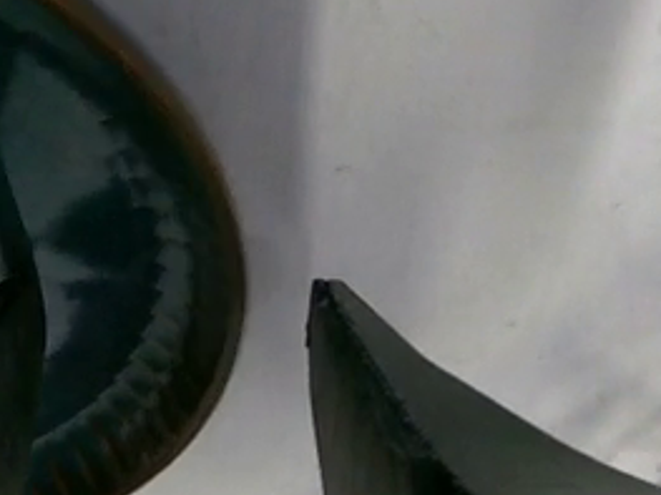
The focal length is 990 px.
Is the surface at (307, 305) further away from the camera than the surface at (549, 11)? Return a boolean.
True

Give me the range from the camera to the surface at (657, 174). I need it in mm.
Its depth is about 163 mm.

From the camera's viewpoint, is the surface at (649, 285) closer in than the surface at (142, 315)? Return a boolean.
False

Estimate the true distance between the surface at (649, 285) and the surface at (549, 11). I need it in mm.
It comes to 66 mm.

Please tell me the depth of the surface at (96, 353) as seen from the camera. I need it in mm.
It's 161 mm away.

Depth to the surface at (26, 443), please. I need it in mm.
Estimated at 142 mm.

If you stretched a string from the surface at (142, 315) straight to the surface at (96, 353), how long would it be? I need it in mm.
It comes to 12 mm.

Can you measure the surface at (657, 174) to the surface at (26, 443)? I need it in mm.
It comes to 106 mm.

